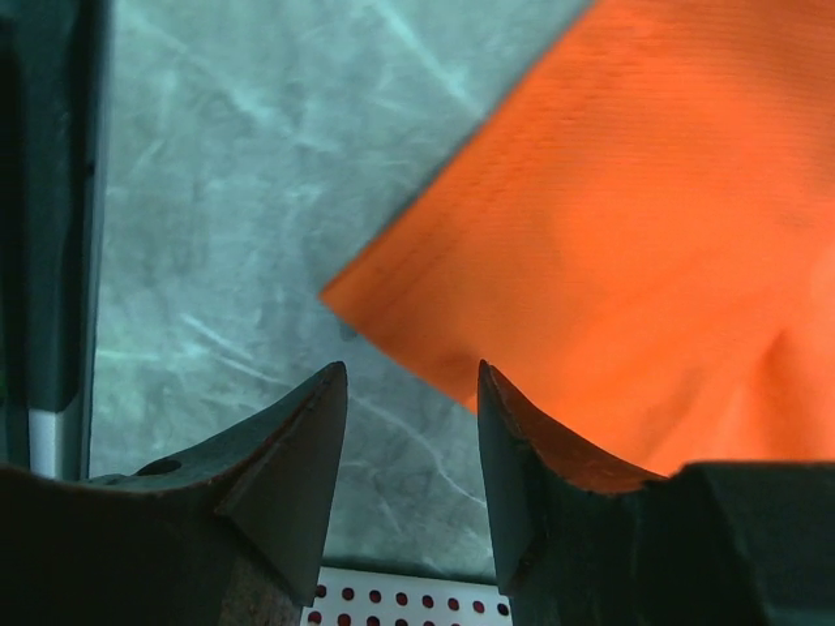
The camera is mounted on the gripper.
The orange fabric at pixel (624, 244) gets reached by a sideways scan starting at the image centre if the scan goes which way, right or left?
right
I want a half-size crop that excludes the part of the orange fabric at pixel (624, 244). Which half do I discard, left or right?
right
